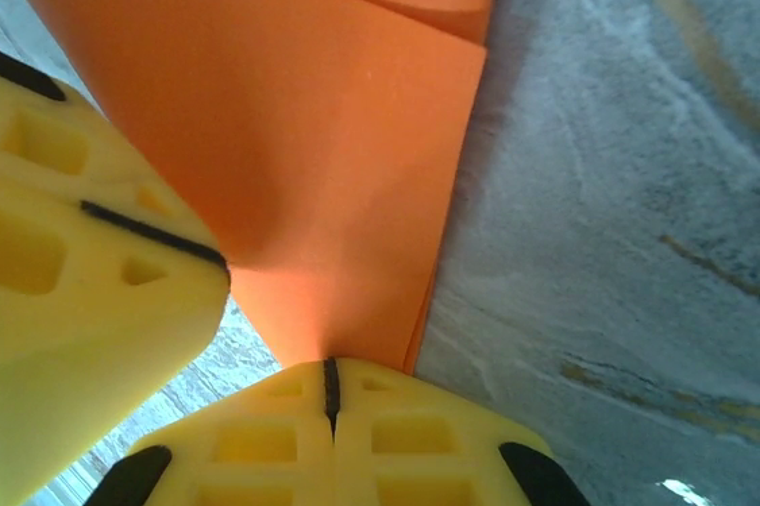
Depth aside, aligning with the orange paper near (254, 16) needs a move of 0.011 metres to the left and 0.063 metres up.
The distance from the camera to the orange paper is 0.066 metres.
